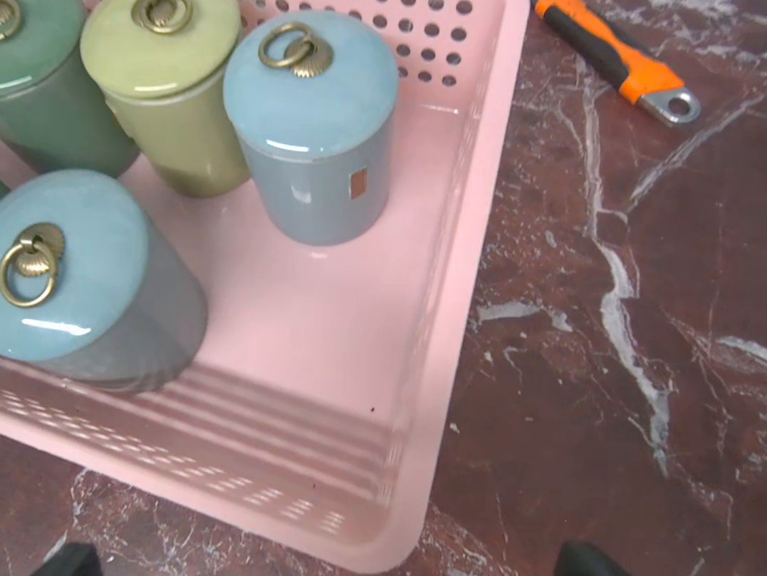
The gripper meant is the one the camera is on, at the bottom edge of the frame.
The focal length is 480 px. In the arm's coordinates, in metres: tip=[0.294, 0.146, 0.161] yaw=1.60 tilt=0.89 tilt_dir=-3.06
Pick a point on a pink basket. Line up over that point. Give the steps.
Pink basket: pixel (290, 437)
Going straight down, the gripper lands at: (338, 550)
Offset right in the image ≈ -0.027 m
Offset up in the image ≈ 0.046 m
Image right, in the arm's axes = (cos(yaw), sin(yaw)) = (cos(1.60), sin(1.60)) = (-0.029, 1.000)
Image up, in the arm's axes = (-sin(yaw), cos(yaw)) = (-1.000, -0.029)
Move = offset right × image right + offset up × image up = -0.027 × (-0.029, 1.000) + 0.046 × (-1.000, -0.029) = (-0.045, -0.028) m
Goal = tip + move = (0.294, 0.146) + (-0.045, -0.028) = (0.249, 0.118) m
Distance to move = √((-0.045)² + (-0.028)²) = 0.053 m
Lined up already (within 0.02 m)? 0.053 ≥ 0.02, so no
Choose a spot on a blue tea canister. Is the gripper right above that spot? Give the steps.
Blue tea canister: pixel (310, 87)
Going straight down, the gripper lands at: (338, 550)
Offset right in the image ≈ -0.011 m
Offset up in the image ≈ 0.166 m
Image right, in the arm's axes = (cos(yaw), sin(yaw)) = (cos(1.60), sin(1.60)) = (-0.029, 1.000)
Image up, in the arm's axes = (-sin(yaw), cos(yaw)) = (-1.000, -0.029)
Move = offset right × image right + offset up × image up = -0.011 × (-0.029, 1.000) + 0.166 × (-1.000, -0.029) = (-0.166, -0.016) m
Goal = tip + move = (0.294, 0.146) + (-0.166, -0.016) = (0.128, 0.130) m
Distance to move = √((-0.166)² + (-0.016)²) = 0.167 m
Lined up (within 0.02 m)? 0.167 ≥ 0.02, so no
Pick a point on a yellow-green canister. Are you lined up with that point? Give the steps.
Yellow-green canister: pixel (158, 39)
Going straight down, the gripper lands at: (338, 550)
Offset right in the image ≈ -0.081 m
Offset up in the image ≈ 0.196 m
Image right, in the arm's axes = (cos(yaw), sin(yaw)) = (cos(1.60), sin(1.60)) = (-0.029, 1.000)
Image up, in the arm's axes = (-sin(yaw), cos(yaw)) = (-1.000, -0.029)
Move = offset right × image right + offset up × image up = -0.081 × (-0.029, 1.000) + 0.196 × (-1.000, -0.029) = (-0.194, -0.087) m
Goal = tip + move = (0.294, 0.146) + (-0.194, -0.087) = (0.100, 0.059) m
Distance to move = √((-0.194)² + (-0.087)²) = 0.213 m
Lined up (within 0.02 m)? 0.213 ≥ 0.02, so no
